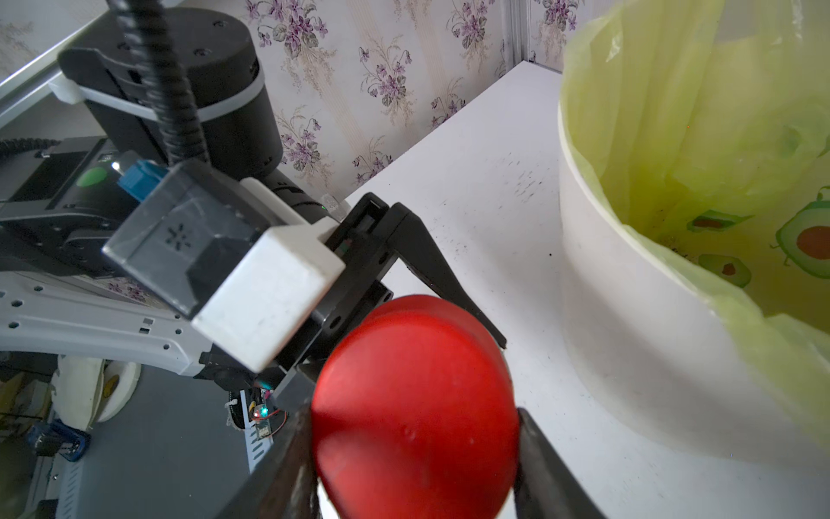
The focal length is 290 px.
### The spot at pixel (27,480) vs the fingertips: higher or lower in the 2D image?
lower

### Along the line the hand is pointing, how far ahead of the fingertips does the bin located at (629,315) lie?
2.1 in

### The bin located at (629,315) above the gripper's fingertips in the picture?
yes

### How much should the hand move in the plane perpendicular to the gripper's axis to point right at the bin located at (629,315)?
right 4.0 in, then up 0.1 in

